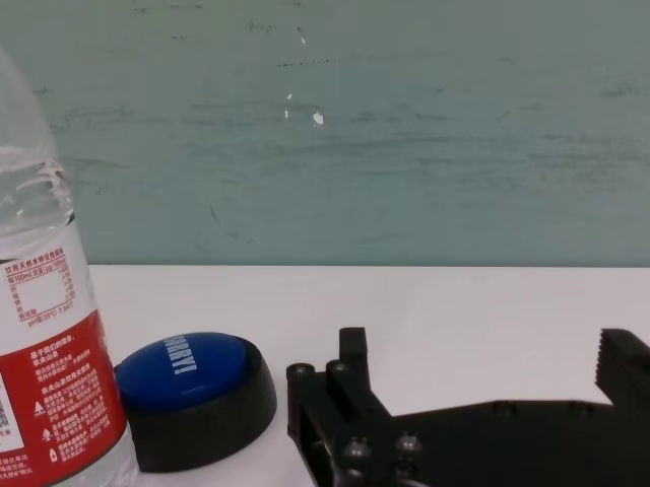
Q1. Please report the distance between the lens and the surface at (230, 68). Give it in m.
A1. It's 0.488 m away.

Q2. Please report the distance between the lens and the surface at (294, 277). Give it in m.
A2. It's 0.504 m away.

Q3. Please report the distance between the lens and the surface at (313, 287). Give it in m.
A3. It's 0.479 m away.

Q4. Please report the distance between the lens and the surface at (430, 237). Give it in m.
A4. It's 0.493 m away.

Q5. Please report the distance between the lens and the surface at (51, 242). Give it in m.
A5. It's 0.212 m away.

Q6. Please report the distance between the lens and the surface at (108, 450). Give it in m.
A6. It's 0.237 m away.

